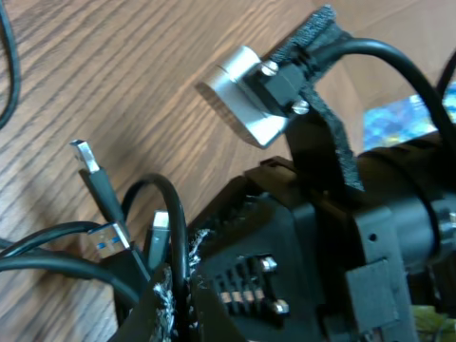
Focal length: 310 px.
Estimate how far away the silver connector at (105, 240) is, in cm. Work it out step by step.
True size ≈ 1.4 cm
Edges: (94, 245), (124, 234)
Size in the image = sqrt((124 - 94)^2 + (245 - 234)^2) = 32 px
Distance = focal length * true size / size in the image = 310 * 1.4 / 32 = 13.6 cm
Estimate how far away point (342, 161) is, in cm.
12.1
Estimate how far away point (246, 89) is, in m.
0.122
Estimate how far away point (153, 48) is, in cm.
26.4
